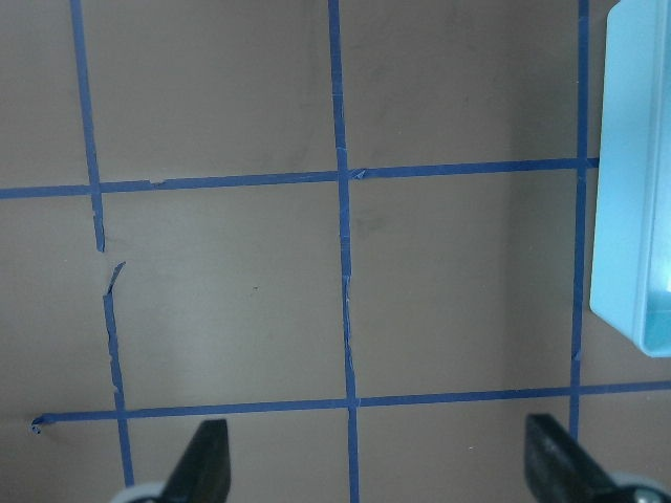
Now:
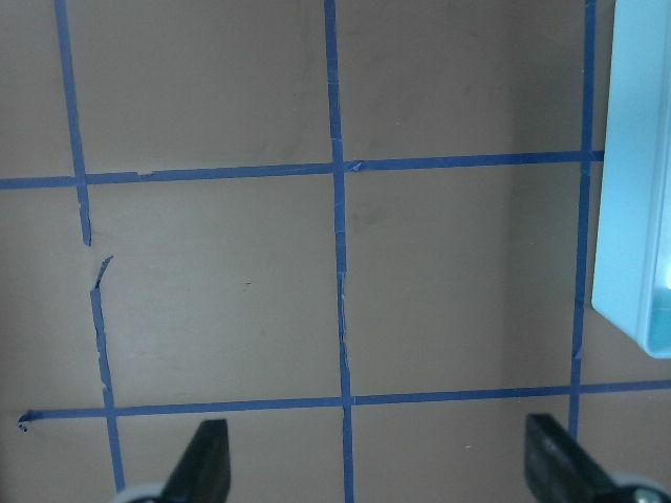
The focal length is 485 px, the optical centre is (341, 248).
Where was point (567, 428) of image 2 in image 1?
[568, 428]
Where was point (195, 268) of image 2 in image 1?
[205, 273]
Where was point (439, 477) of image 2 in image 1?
[443, 478]
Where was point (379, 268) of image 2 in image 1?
[382, 273]
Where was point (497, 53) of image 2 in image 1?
[495, 66]
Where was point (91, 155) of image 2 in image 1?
[105, 164]
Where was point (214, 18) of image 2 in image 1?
[224, 33]
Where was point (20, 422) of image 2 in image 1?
[33, 425]
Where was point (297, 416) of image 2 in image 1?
[303, 418]
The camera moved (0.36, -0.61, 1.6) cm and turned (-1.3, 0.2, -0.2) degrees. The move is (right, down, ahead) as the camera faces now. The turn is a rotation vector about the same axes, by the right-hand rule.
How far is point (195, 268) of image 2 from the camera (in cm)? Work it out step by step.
Match in image 1: (205, 273)
Lens distortion: small
With the camera's turn undone = (205, 273) rotated by (1.3, -0.2, 0.2) degrees = (203, 262)
Shift in x = 203 - 195 = 8 px, too small to triangulate
Depth by eye ≈ 48.0 cm
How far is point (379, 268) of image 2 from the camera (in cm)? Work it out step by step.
Match in image 1: (382, 273)
Lens distortion: small
With the camera's turn undone = (382, 273) rotated by (1.3, -0.2, 0.2) degrees = (380, 262)
Shift in y = 262 - 268 = -6 px, too small to triangulate
Depth by eye ≈ 48.3 cm
